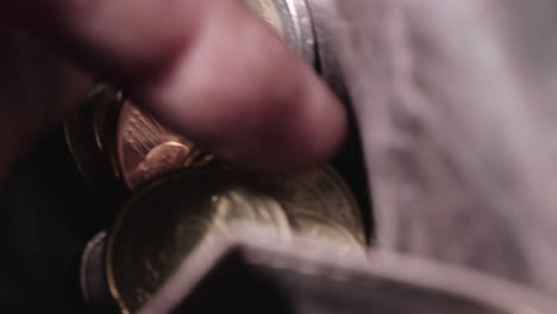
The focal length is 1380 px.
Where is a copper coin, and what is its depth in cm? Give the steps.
Pixel: (151, 148)
Edge pixels: (117, 133), (205, 164)
Apparent size = √((205 − 117)² + (164 − 133)²) = 93 px
Actual size ≈ 1.2 cm
Depth = focal length × actual size / apparent size = 1380 × 1.2 / 93 = 17.8 cm
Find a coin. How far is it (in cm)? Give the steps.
Pixel: (94, 136)
Edge pixels: (93, 186), (96, 85)
Apparent size = √((96 − 93)² + (186 − 85)²) = 101 px
Actual size ≈ 1.3 cm
Depth = focal length × actual size / apparent size = 1380 × 1.3 / 101 = 17.8 cm
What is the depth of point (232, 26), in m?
0.154
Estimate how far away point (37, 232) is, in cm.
17.8
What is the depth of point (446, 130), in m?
0.155
